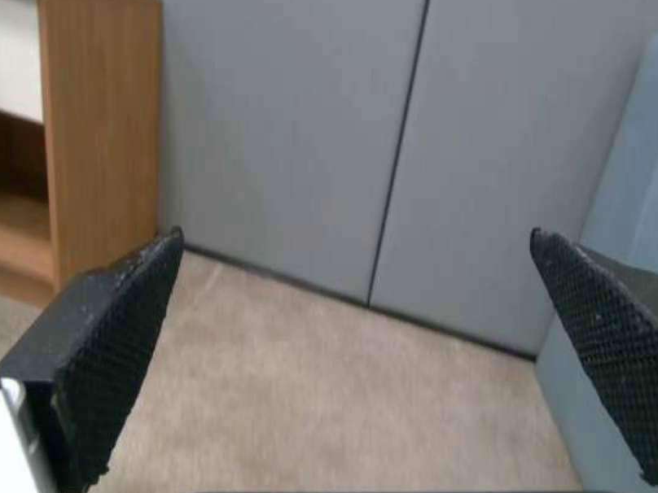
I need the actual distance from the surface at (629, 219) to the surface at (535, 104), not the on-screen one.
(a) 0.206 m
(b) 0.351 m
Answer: (a)
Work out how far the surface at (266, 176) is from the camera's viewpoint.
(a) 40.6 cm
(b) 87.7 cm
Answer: (b)
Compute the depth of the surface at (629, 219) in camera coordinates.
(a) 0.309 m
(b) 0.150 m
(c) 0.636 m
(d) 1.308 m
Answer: (c)
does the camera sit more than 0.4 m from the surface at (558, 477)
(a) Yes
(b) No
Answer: (a)
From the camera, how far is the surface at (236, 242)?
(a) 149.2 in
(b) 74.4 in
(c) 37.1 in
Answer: (c)
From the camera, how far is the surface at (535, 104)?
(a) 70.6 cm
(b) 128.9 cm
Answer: (a)
